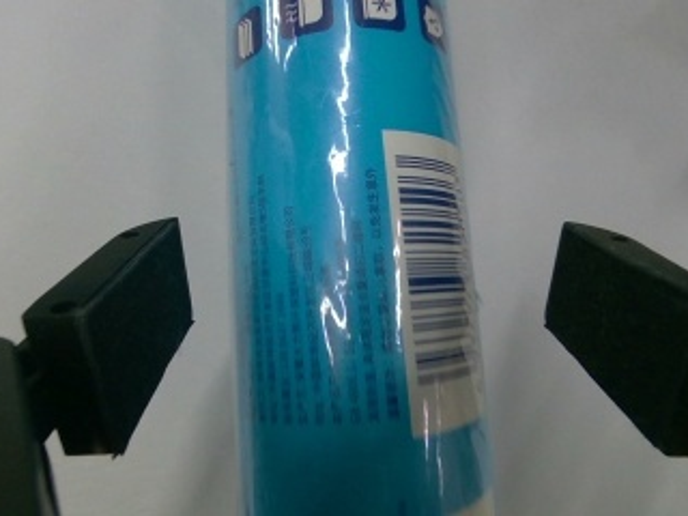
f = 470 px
Prompt: Which of the barcode label at column 435, row 267 and the point at column 164, row 190 is at the greater distance from the camera?
Response: Of the barcode label at column 435, row 267 and the point at column 164, row 190, the one farther from the camera is the point at column 164, row 190.

Prompt: camera to the point at column 147, row 99 distance pls
Round it.
Response: The camera sees the point at column 147, row 99 at a depth of 16 cm.

Prompt: How far is the point at column 611, row 140 from where the picture was taken? Round it.
Response: The point at column 611, row 140 appears at a camera distance of 16 cm.

